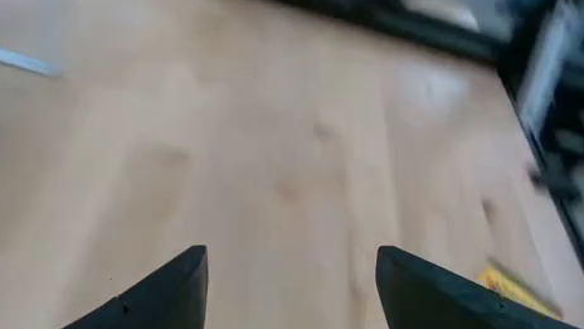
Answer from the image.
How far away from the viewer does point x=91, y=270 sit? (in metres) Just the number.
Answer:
0.246
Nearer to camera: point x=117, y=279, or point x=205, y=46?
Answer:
point x=117, y=279
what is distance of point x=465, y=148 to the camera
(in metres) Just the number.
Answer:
0.455
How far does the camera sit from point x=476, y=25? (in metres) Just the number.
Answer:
0.624
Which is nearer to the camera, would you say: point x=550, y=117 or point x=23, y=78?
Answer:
point x=23, y=78
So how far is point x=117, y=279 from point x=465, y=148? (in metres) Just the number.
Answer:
0.372
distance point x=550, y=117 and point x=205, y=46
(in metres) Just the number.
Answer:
0.506
